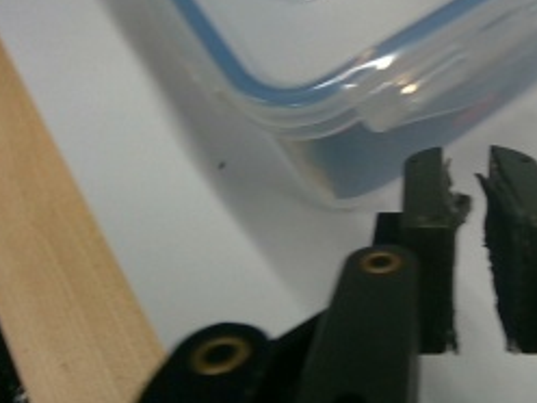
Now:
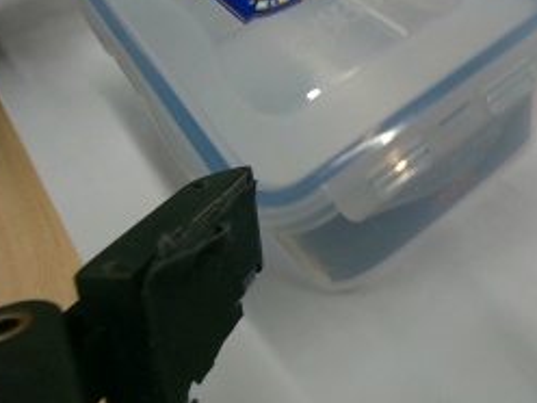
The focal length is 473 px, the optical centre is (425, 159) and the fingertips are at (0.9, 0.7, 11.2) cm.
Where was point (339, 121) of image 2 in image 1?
[364, 16]
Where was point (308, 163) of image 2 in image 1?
[325, 62]
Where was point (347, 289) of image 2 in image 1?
[350, 207]
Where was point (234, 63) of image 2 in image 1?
out of view
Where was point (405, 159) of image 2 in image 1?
[439, 67]
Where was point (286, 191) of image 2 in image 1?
[298, 90]
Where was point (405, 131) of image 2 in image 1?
[442, 34]
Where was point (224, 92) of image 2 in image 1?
out of view
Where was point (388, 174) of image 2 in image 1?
[418, 82]
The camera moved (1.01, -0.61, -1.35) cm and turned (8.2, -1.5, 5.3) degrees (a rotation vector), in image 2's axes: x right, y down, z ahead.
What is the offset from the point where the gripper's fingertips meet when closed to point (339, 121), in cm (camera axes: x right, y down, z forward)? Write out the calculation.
Match in image 1: (364, 16)
Lens distortion: small
Corrected for the turn = (364, 16) rotated by (-8.2, 1.5, -5.3) degrees = (369, 93)
Shift in x = 369 - 339 = 30 px
Pixels from centre = 369 - 425 = -56 px
Depth = (focal length * move right - pixels from centre * move ahead) / shift = (473 * 1.01 - (-56) * (-1.35)) / 30 = (477.73 - 75.6) / 30 = 402.13 / 30 = 13.4 cm
Right of the camera = (x - centre x) * depth / focal length = (339 - 425) * 13.4 / 473 = -2.4 cm
Down from the camera = (y - centre y) * depth / focal length = (121 - 159) * 13.4 / 473 = -1.1 cm
From the fingertips = (right, down, depth) - fingertips = (-2.4, -1.1, 13.4) - (0.9, 0.7, 11.2) = (-3.3, -1.8, 2.2) cm
Between the fingers? no
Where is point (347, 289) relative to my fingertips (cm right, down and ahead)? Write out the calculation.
Match in image 1: (350, 207)
Lens distortion: small
Corrected for the turn = (350, 207) rotated by (-8.2, 1.5, -5.3) degrees = (369, 283)
Shift in x = 369 - 347 = 22 px
Pixels from centre = 369 - 425 = -56 px
Depth = (focal length * move right - pixels from centre * move ahead) / shift = (473 * 1.01 - (-56) * (-1.35)) / 22 = (477.73 - 75.6) / 22 = 402.13 / 22 = 18.3 cm
Right of the camera = (x - centre x) * depth / focal length = (347 - 425) * 18.3 / 473 = -3.0 cm
Down from the camera = (y - centre y) * depth / focal length = (289 - 159) * 18.3 / 473 = 5.0 cm
From the fingertips = (right, down, depth) - fingertips = (-3.0, 5.0, 18.3) - (0.9, 0.7, 11.2) = (-3.9, 4.3, 7.1) cm
Between the fingers? no
